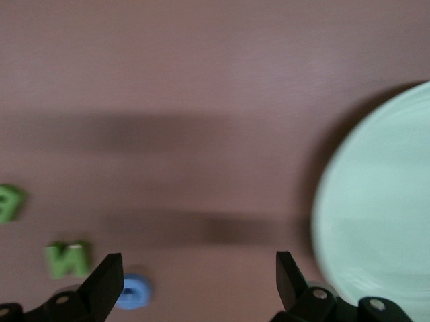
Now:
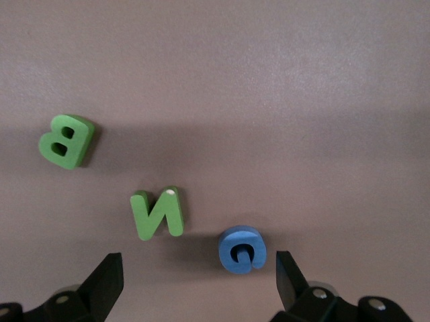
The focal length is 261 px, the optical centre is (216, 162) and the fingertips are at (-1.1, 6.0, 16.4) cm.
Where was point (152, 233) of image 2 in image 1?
[62, 274]
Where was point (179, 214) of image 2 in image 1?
[82, 262]
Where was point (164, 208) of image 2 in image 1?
[73, 257]
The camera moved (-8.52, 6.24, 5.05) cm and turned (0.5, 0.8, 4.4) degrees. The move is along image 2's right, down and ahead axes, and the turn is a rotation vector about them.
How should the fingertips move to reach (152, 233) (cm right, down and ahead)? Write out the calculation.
Match in image 1: (62, 274)
Lens distortion: small
Without the rotation = (62, 274) rotated by (-0.5, -0.8, -4.4) degrees = (66, 289)
Parallax in x = 66 - 152 = -86 px
Pixels from centre = 66 - 216 = -150 px
Depth = (focal length * move right - pixels from centre * move ahead) / parallax = (261 * (-8.52) - (-150) * 5.05) / (-86) = (-2223.72 - (-757.5)) / (-86) = -1466.22 / (-86) = 17.0 cm
Right of the camera = (x - centre x) * depth / focal length = (152 - 216) * 17.0 / 261 = -4.2 cm
Down from the camera = (y - centre y) * depth / focal length = (233 - 162) * 17.0 / 261 = 4.6 cm
From the fingertips = (right, down, depth) - fingertips = (-4.2, 4.6, 17.0) - (-1.1, 6.0, 16.4) = (-3.1, -1.4, 0.6) cm
Between the fingers? maybe
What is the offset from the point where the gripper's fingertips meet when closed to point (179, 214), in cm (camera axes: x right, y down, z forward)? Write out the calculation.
Match in image 1: (82, 262)
Lens distortion: small
Without the rotation = (82, 262) rotated by (-0.5, -0.8, -4.4) degrees = (85, 276)
Parallax in x = 85 - 179 = -94 px
Pixels from centre = 85 - 216 = -131 px
Depth = (focal length * move right - pixels from centre * move ahead) / parallax = (261 * (-8.52) - (-131) * 5.05) / (-94) = (-2223.72 - (-661.55)) / (-94) = -1562.17 / (-94) = 16.6 cm
Right of the camera = (x - centre x) * depth / focal length = (179 - 216) * 16.6 / 261 = -2.4 cm
Down from the camera = (y - centre y) * depth / focal length = (214 - 162) * 16.6 / 261 = 3.3 cm
From the fingertips = (right, down, depth) - fingertips = (-2.4, 3.3, 16.6) - (-1.1, 6.0, 16.4) = (-1.3, -2.7, 0.2) cm
Between the fingers? no
